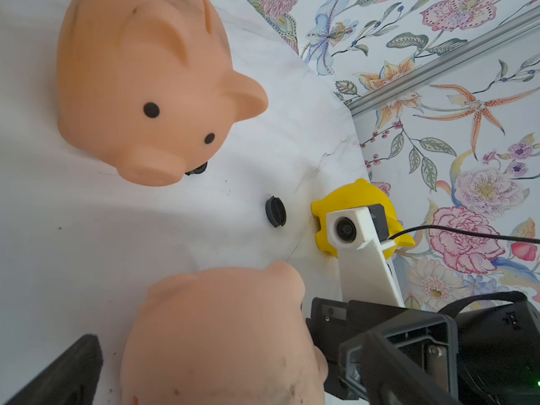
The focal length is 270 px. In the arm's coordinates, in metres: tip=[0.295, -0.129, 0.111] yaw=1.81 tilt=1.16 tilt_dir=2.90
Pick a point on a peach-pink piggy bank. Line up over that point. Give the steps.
Peach-pink piggy bank: pixel (153, 92)
Where the gripper would land: (104, 350)
Offset right in the picture ~ -0.038 m (as if seen from straight overhead; perspective puts the point's pixel right of the landing spot)
Offset up in the picture ~ 0.097 m
Picture right, in the arm's axes = (cos(yaw), sin(yaw)) = (cos(1.81), sin(1.81)) = (-0.237, 0.972)
Picture up, in the arm's axes = (-sin(yaw), cos(yaw)) = (-0.972, -0.237)
Move = offset right * picture right + offset up * picture up = -0.038 * (-0.237, 0.972) + 0.097 * (-0.972, -0.237) = (-0.085, -0.060) m
Target = tip + move = (0.295, -0.129) + (-0.085, -0.060) = (0.210, -0.189) m
Distance to move = sqrt((-0.085)**2 + (-0.060)**2) = 0.104 m
Lined up before the move (within 0.02 m)? 0.104 >= 0.02, so no
